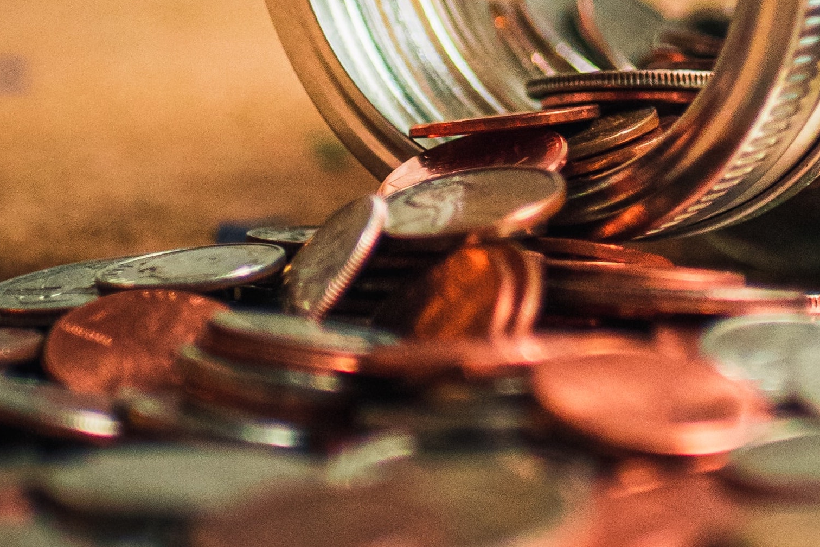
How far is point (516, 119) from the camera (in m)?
0.39
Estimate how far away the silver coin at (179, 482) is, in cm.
33.9
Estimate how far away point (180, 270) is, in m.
0.39
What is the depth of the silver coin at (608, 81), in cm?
39.1
